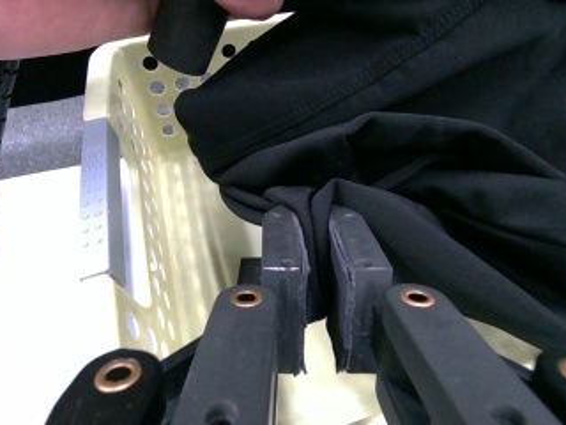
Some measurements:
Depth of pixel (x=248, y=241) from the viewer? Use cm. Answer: From the lens, pixel (x=248, y=241) is about 22.2 cm away.
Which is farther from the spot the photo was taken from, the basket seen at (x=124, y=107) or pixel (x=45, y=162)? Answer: When the basket seen at (x=124, y=107) and pixel (x=45, y=162) are compared by camera distance, the farther is pixel (x=45, y=162).
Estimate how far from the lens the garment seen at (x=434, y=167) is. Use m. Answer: The range from the camera to the garment seen at (x=434, y=167) is 0.121 m.
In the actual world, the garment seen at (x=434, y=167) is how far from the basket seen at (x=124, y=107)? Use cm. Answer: Measured point to point, the garment seen at (x=434, y=167) and the basket seen at (x=124, y=107) are 15.7 cm apart.
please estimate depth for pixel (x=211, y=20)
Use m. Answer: The camera sees pixel (x=211, y=20) at a depth of 0.129 m.
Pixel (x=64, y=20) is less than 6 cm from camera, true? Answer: no
